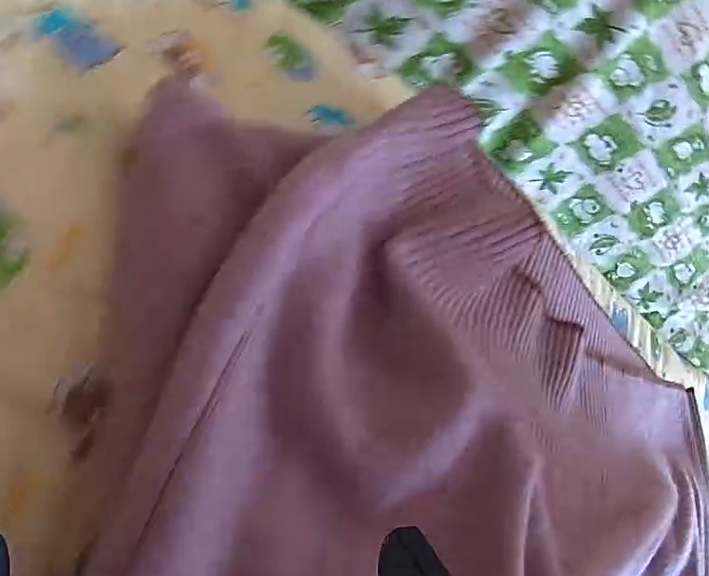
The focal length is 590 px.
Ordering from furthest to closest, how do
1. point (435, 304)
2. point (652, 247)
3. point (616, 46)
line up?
point (652, 247)
point (616, 46)
point (435, 304)

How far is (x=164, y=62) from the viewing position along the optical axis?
0.714 ft

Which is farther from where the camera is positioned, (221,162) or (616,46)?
(616,46)

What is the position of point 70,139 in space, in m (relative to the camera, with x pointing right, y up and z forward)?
(-0.090, 0.052, 0.174)

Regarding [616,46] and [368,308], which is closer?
[368,308]

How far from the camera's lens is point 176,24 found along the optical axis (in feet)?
0.755

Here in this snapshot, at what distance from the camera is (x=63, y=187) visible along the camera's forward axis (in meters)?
0.168

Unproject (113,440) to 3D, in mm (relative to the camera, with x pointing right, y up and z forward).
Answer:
(-67, -43, 151)

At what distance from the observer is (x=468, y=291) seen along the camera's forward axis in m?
0.254

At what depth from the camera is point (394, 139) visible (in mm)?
224

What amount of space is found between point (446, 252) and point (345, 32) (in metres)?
0.144

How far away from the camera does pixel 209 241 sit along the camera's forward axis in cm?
17.3

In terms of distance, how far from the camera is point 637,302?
47.7 centimetres

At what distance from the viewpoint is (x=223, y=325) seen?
152 mm

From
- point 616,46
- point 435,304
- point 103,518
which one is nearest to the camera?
point 103,518

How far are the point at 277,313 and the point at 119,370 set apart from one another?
1.96 inches

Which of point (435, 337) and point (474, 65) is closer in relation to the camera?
point (435, 337)

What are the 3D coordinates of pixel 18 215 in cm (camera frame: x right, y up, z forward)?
(-9.9, 2.5, 15.5)

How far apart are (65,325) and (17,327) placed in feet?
0.049

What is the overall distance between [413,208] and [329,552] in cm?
13.7

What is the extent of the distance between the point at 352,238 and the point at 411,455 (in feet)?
0.247

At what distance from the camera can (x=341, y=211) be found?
0.658 feet

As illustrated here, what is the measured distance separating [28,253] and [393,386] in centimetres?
12.2
